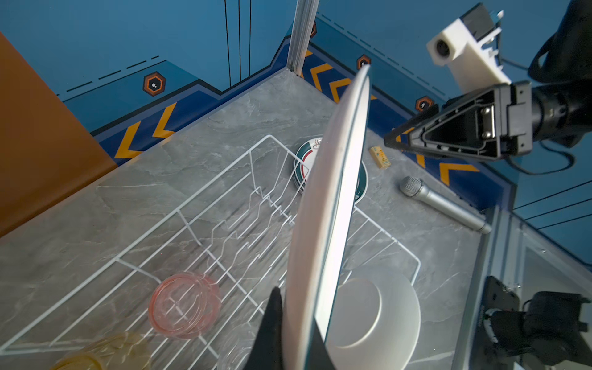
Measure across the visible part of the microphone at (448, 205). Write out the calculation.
Real size ≈ 24.0 cm
Edges: (402, 181), (491, 227)
Apparent size = sqrt((491 - 402)^2 + (227 - 181)^2) = 100 px
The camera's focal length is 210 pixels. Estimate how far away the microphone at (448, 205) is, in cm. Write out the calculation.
Depth = focal length * real size / apparent size = 210 * 24.0 / 100 = 50.4 cm
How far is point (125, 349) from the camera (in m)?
0.256
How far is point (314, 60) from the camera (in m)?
0.683
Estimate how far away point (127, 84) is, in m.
0.367
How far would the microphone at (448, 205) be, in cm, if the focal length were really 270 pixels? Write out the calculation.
Depth = focal length * real size / apparent size = 270 * 24.0 / 100 = 64.8 cm
